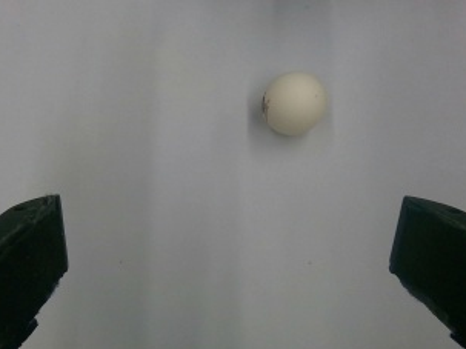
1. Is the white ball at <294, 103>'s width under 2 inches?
Yes.
